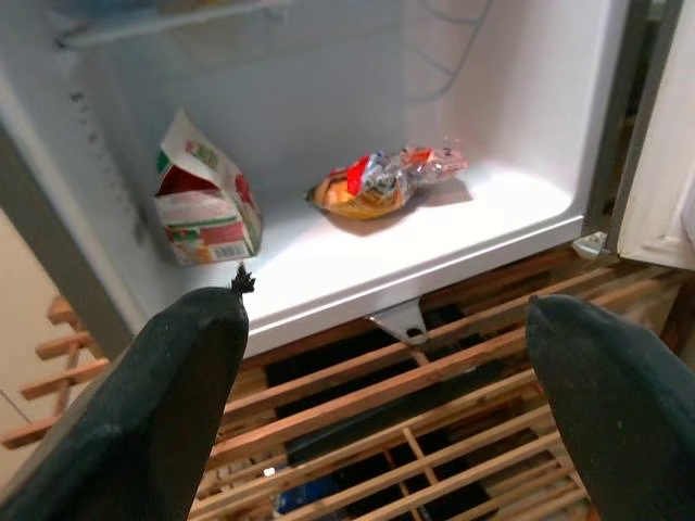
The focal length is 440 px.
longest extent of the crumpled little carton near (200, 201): 12.2 centimetres
